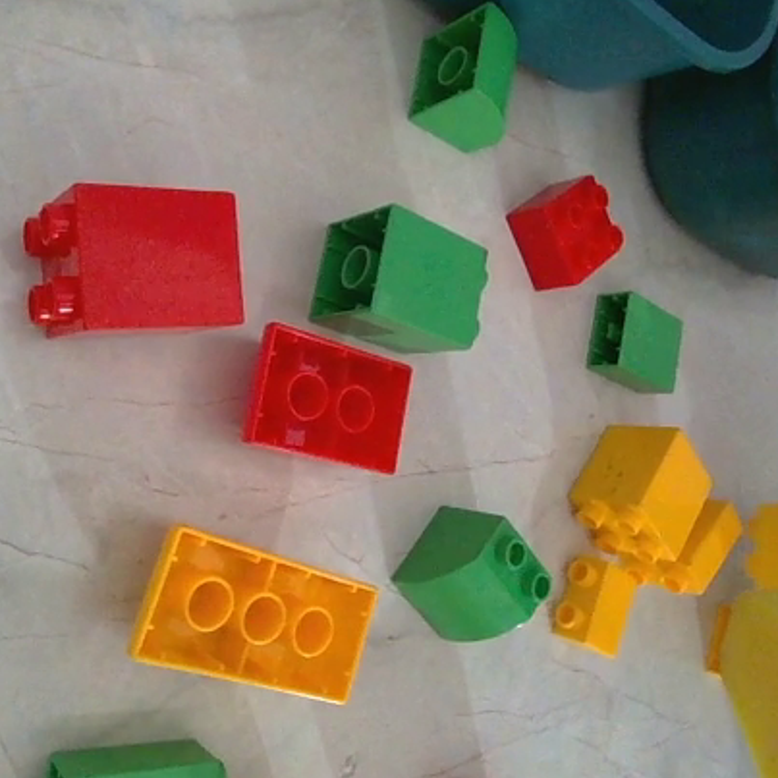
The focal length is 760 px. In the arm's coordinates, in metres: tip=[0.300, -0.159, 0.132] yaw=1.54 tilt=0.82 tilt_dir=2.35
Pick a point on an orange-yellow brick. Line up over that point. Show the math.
Orange-yellow brick: pixel (234, 611)
Going straight down, the gripper lands at: (60, 534)
Error right in the image ~ 0.038 m
Error up in the image ~ -0.019 m
Image right, in the arm's axes = (cos(yaw), sin(yaw)) = (cos(1.54), sin(1.54)) = (0.031, 1.000)
Image up, in the arm's axes = (-sin(yaw), cos(yaw)) = (-1.000, 0.031)
Move = error right * image right + error up * image up = 0.038 * (0.031, 1.000) + (-0.019) * (-1.000, 0.031) = (0.020, 0.037) m
Target = tip + move = (0.300, -0.159) + (0.020, 0.037) = (0.320, -0.122) m
Length of the move = sqrt(0.020**2 + 0.037**2) = 0.042 m
Lined up before moving (within 0.02 m)? 0.042 >= 0.02, so no
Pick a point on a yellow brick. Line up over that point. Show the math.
Yellow brick: pixel (593, 607)
Going straight down, the gripper lands at: (60, 534)
Error right in the image ~ 0.186 m
Error up in the image ~ -0.039 m
Image right, in the arm's axes = (cos(yaw), sin(yaw)) = (cos(1.54), sin(1.54)) = (0.031, 1.000)
Image up, in the arm's axes = (-sin(yaw), cos(yaw)) = (-1.000, 0.031)
Move = error right * image right + error up * image up = 0.186 * (0.031, 1.000) + (-0.039) * (-1.000, 0.031) = (0.045, 0.185) m
Target = tip + move = (0.300, -0.159) + (0.045, 0.185) = (0.345, 0.026) m
Length of the move = sqrt(0.045**2 + 0.185**2) = 0.190 m
Lined up before moving (within 0.02 m)? 0.190 >= 0.02, so no
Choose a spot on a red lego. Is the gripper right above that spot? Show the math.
Red lego: pixel (136, 257)
Going straight down, the gripper lands at: (60, 534)
Error right in the image ~ 0.004 m
Error up in the image ~ 0.063 m
Image right, in the arm's axes = (cos(yaw), sin(yaw)) = (cos(1.54), sin(1.54)) = (0.031, 1.000)
Image up, in the arm's axes = (-sin(yaw), cos(yaw)) = (-1.000, 0.031)
Move = error right * image right + error up * image up = 0.004 * (0.031, 1.000) + 0.063 * (-1.000, 0.031) = (-0.063, 0.006) m
Target = tip + move = (0.300, -0.159) + (-0.063, 0.006) = (0.237, -0.153) m
Length of the move = sqrt((-0.063)**2 + 0.006**2) = 0.063 m
Lined up (within 0.02 m)? 0.063 >= 0.02, so no
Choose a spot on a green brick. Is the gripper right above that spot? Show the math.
Green brick: pixel (470, 576)
Going straight down, the gripper lands at: (60, 534)
Error right in the image ~ 0.113 m
Error up in the image ~ -0.019 m
Image right, in the arm's axes = (cos(yaw), sin(yaw)) = (cos(1.54), sin(1.54)) = (0.031, 1.000)
Image up, in the arm's axes = (-sin(yaw), cos(yaw)) = (-1.000, 0.031)
Move = error right * image right + error up * image up = 0.113 * (0.031, 1.000) + (-0.019) * (-1.000, 0.031) = (0.023, 0.112) m
Target = tip + move = (0.300, -0.159) + (0.023, 0.112) = (0.323, -0.047) m
Length of the move = sqrt(0.023**2 + 0.112**2) = 0.114 m
Lined up (within 0.02 m)? 0.114 >= 0.02, so no
